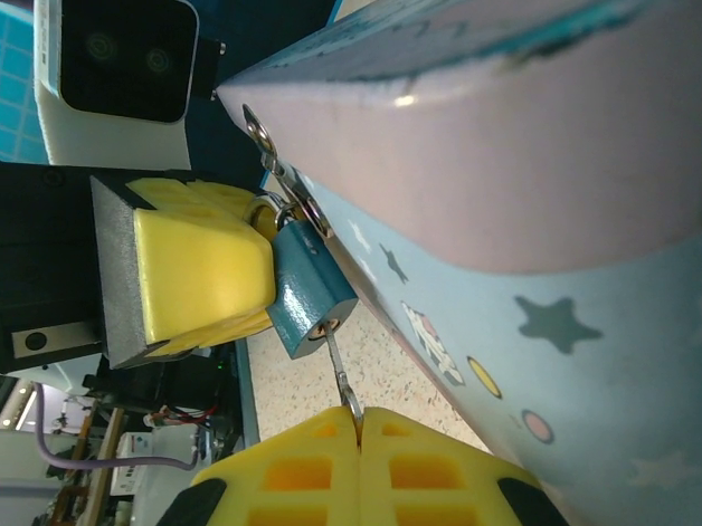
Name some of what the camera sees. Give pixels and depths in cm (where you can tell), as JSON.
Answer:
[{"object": "pale blue cartoon tin", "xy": [531, 219]}, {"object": "thin silvery key", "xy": [339, 367]}, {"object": "padlock", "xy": [310, 284], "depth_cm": 10.2}]

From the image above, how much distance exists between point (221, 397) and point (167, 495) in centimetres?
27.1

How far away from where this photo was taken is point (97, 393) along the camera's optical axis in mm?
433

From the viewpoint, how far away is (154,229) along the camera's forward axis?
10.6cm

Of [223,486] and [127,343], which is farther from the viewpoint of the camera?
[127,343]

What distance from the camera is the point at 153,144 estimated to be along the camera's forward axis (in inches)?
6.51

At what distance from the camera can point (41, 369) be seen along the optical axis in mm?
406

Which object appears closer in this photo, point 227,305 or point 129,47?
point 227,305

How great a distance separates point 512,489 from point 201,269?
0.266 feet

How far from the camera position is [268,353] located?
443mm

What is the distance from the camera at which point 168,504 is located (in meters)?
0.63

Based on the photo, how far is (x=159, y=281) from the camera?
0.11 metres

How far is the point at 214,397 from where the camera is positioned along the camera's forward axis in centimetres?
50.7

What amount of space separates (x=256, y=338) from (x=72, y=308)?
1.146ft

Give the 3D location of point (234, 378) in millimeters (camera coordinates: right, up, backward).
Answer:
(-135, -133, -505)

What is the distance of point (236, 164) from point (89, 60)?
0.61 meters

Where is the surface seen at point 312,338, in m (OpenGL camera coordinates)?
(-0.009, -0.019, -0.107)

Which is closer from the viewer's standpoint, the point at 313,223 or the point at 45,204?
the point at 313,223
